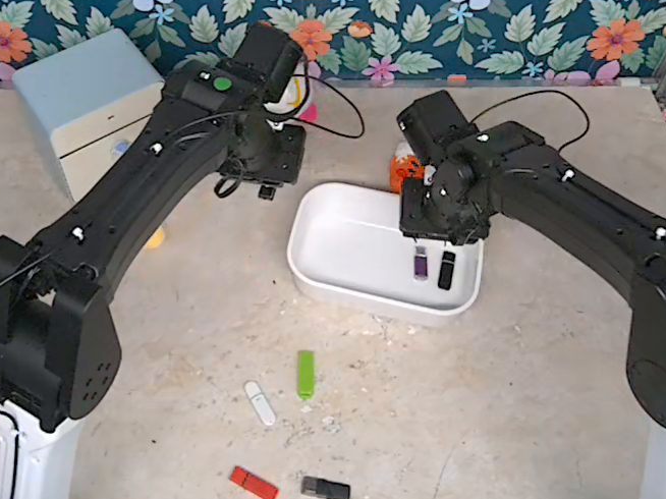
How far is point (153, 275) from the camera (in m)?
1.010
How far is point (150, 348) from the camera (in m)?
0.941
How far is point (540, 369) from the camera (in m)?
0.930
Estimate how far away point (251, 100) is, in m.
0.646
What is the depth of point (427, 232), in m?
0.853
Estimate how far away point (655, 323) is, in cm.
51.8
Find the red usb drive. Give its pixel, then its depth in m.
(261, 488), 0.836 m
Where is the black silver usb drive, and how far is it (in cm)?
(317, 487), 83.2 cm
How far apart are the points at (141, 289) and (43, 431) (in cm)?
43.4
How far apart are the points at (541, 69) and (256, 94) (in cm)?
76.7
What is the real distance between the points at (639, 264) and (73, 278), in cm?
40.3
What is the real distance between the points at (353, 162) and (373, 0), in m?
0.252
